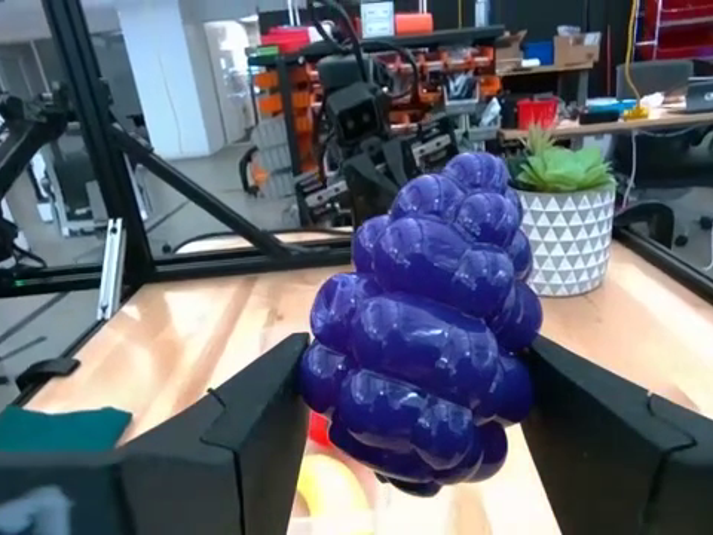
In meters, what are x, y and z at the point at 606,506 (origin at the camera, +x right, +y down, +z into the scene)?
(0.036, 0.035, 0.069)

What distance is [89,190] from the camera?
2.973 m

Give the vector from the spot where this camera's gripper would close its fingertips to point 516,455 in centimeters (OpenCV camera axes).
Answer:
(10.7, 12.1, 24.8)

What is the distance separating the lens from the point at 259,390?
0.074m

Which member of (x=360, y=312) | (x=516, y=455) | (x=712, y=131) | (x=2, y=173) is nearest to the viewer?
(x=360, y=312)

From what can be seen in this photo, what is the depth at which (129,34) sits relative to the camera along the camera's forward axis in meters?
4.704

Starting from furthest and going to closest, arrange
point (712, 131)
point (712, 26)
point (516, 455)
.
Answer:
point (712, 26) → point (712, 131) → point (516, 455)

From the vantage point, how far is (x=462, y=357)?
0.084m

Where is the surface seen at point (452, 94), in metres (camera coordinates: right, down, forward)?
(0.429, -0.773, 2.147)

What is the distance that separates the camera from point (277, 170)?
2726mm

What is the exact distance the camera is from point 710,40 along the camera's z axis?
11.664 ft

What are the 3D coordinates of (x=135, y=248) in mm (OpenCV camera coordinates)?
(-332, -28, 730)

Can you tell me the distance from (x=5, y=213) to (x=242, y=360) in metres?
0.571

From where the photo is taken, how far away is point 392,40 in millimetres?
2053

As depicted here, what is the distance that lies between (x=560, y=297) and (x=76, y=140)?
3.193 meters

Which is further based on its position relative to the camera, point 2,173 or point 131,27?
point 131,27

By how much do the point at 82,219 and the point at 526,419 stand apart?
3.421 m

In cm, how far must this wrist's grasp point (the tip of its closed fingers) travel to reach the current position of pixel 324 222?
44.0

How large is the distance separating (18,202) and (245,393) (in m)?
4.280

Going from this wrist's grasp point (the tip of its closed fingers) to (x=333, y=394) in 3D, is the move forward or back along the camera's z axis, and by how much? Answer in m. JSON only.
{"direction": "back", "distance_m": 0.020}

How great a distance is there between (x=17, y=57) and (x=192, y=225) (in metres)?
2.967

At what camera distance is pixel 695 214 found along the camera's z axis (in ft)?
10.146

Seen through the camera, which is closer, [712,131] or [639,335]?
[639,335]

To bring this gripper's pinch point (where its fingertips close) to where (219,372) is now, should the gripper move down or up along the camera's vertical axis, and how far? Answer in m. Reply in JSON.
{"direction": "down", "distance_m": 0.089}

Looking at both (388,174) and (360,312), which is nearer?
(360,312)

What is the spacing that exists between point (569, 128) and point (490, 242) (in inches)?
94.98

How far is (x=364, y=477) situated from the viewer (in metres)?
0.352
